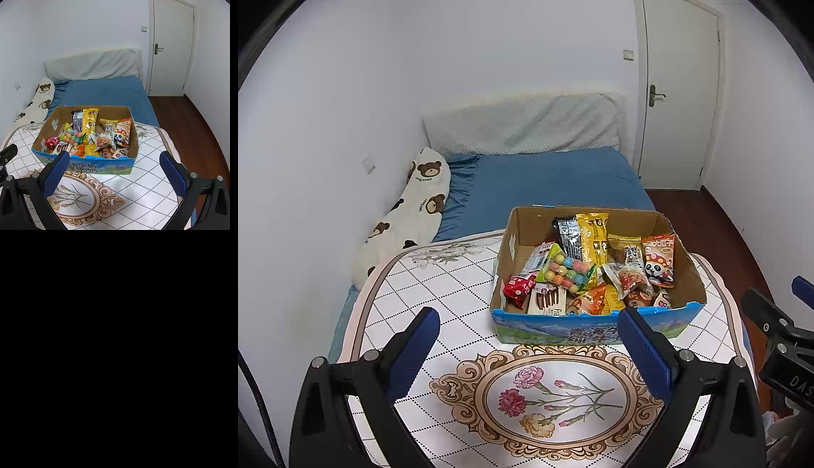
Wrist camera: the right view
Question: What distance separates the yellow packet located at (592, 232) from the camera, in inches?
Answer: 16.9 in

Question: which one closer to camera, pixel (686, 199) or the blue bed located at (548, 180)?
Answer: The blue bed located at (548, 180)

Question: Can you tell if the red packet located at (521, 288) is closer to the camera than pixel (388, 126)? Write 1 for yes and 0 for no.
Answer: 1

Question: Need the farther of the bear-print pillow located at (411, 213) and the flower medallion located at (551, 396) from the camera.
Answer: The bear-print pillow

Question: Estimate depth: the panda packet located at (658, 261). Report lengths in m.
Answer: 0.387 m

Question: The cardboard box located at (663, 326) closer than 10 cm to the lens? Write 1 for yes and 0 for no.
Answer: 0

